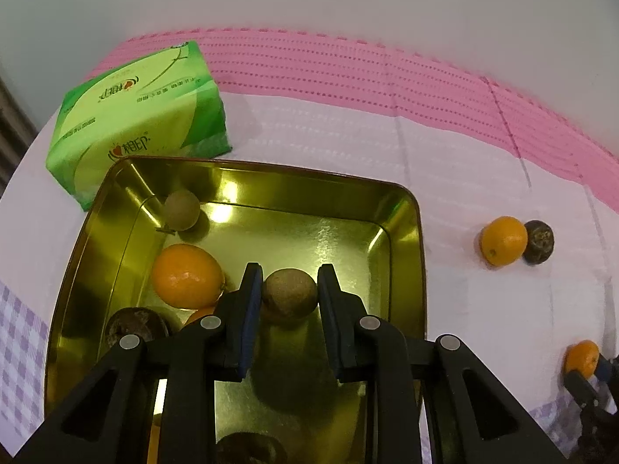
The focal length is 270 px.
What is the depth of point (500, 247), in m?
0.141
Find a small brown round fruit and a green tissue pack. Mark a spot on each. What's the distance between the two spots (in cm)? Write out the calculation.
Small brown round fruit: pixel (181, 205), depth ≈ 15.7 cm
Green tissue pack: pixel (159, 105), depth ≈ 14.7 cm
Difference across the image ≈ 6.4 cm
Depth difference = 15.7 − 14.7 = 1.0 cm
Straight-line distance = √(difference across the image² + depth difference²) = √(6.4² + 1.0²) = 6.5 cm
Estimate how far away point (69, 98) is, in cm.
15.7
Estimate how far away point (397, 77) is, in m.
0.260
